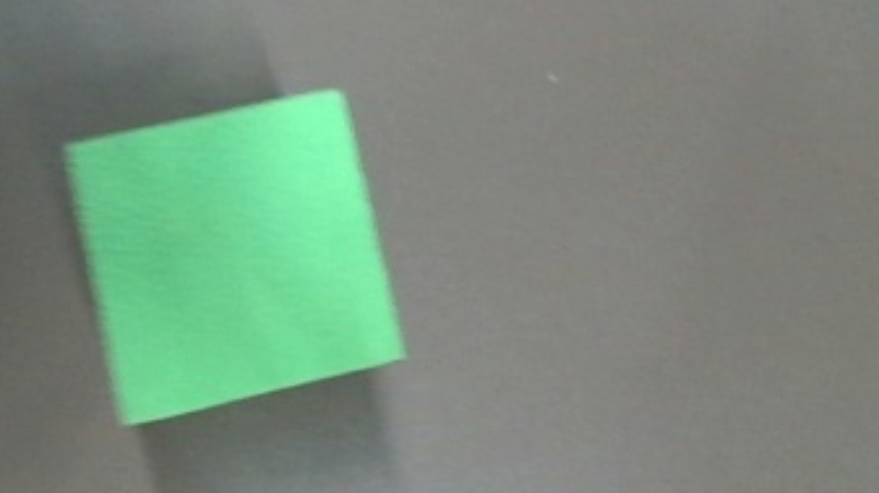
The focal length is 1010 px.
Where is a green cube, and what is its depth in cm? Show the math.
Position in the image: (230, 256)
Edges: (92, 287), (373, 227)
Size in the image = sqrt((373 - 92)^2 + (287 - 227)^2) = 287 px
Actual size ≈ 6.1 cm
Depth = focal length * actual size / size in the image = 1010 * 6.1 / 287 = 21.5 cm
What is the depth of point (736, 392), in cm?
28.2
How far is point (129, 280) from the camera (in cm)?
21.1
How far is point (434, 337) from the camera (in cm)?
27.6
